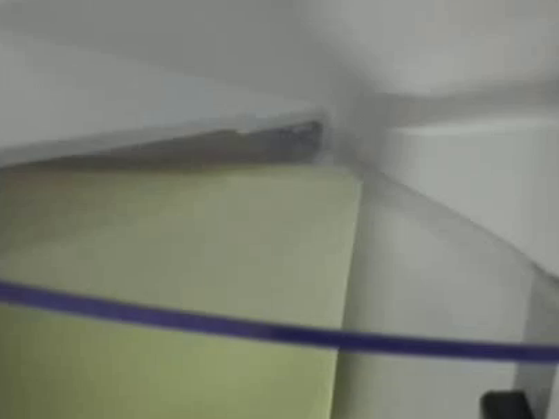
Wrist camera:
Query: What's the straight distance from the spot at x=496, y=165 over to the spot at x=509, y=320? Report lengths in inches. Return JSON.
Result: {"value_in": 1.3}
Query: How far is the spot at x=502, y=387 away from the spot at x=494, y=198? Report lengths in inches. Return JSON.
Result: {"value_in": 1.6}
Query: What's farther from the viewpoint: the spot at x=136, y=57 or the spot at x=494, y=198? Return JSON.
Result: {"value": "spot at x=136, y=57"}
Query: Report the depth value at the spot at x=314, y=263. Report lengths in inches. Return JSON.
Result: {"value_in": 7.7}
